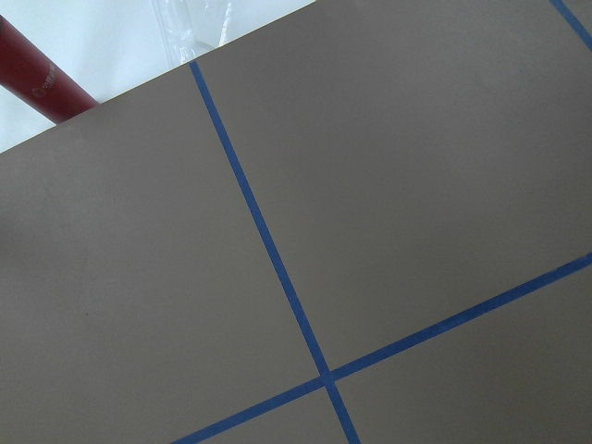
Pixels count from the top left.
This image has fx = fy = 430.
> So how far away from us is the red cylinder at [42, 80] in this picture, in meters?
0.463 m
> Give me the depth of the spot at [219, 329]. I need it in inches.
16.4 in
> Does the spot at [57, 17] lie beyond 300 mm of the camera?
Yes
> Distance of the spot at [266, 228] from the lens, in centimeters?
43.7 cm
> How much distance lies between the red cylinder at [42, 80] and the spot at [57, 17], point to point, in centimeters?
19.0 cm
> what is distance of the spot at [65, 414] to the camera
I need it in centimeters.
41.5 cm
